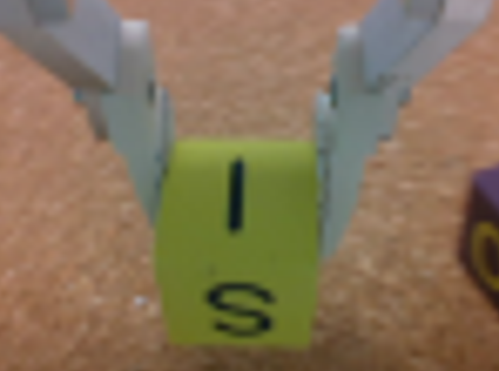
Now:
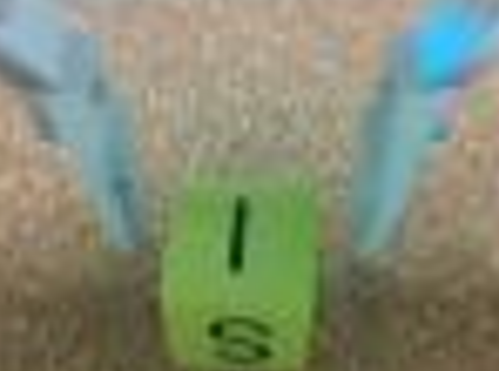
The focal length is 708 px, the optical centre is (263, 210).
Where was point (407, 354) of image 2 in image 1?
[310, 356]
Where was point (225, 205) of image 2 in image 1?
moved
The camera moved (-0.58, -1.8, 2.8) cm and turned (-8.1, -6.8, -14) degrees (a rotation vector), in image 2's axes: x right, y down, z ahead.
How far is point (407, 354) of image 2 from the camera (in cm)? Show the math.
Match in image 1: (310, 356)
Lens distortion: small
Without the rotation = (310, 356) rotated by (8.1, 6.8, 14) degrees = (368, 273)
Shift in y = 273 - 354 = -81 px
Pixels from centre = 273 - 210 = 63 px
Depth = (focal length * move down - pixels from centre * move ahead) / shift = (708 * (-1.8) - 63 * 2.8) / (-81) = (-1274.4 - 176.4) / (-81) = -1450.8 / (-81) = 17.9 cm
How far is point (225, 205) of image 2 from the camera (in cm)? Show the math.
Match in image 1: it moved, so can't triangulate
Depth: about 16.3 cm
